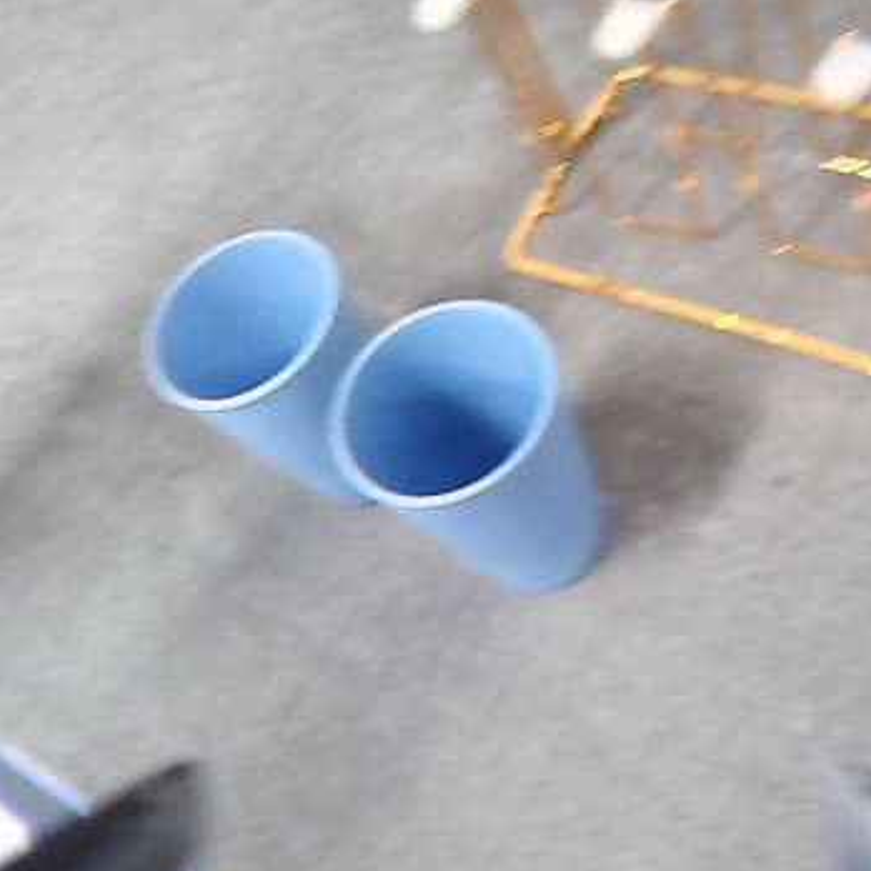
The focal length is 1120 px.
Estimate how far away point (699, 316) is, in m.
0.497
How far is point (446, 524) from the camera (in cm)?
39.7
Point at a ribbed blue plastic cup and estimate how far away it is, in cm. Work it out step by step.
Position in the image: (454, 426)
Edges: (416, 314), (500, 582)
Size in the image = sqrt((500 - 416)**2 + (582 - 314)**2) = 281 px
True size ~ 10.9 cm
Distance = focal length * true size / size in the image = 1120 * 10.9 / 281 = 43.4 cm
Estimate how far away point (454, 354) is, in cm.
42.5
